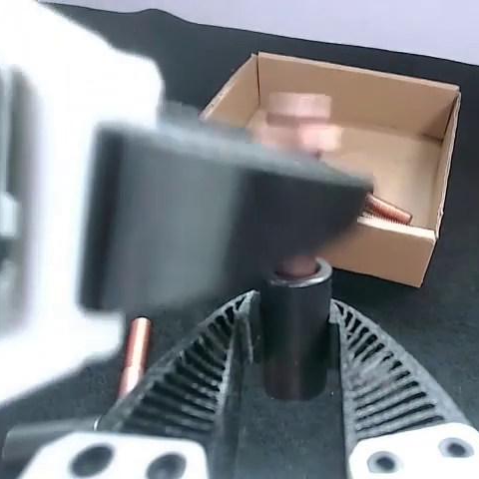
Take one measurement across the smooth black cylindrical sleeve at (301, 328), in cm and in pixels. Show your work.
Actual size ≈ 1.7 cm
Edge pixels: (262, 327), (328, 329)
Size in the image = √((328 - 262)² + (329 - 327)²) = 66 px
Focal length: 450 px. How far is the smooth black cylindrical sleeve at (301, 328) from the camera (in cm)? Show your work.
Depth = focal length · actual size / size in the image = 450 · 1.7 / 66 = 11.6 cm
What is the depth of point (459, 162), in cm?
31.2
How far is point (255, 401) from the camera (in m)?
0.20
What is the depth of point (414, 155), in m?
0.31
